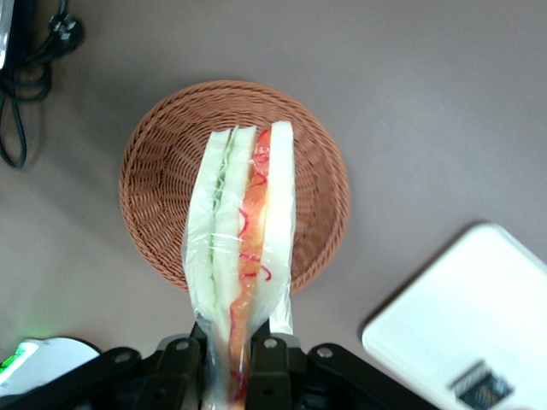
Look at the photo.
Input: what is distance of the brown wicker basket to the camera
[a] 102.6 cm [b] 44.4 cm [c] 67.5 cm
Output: [b] 44.4 cm
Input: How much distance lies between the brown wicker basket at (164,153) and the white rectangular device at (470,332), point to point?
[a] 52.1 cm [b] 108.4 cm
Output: [a] 52.1 cm
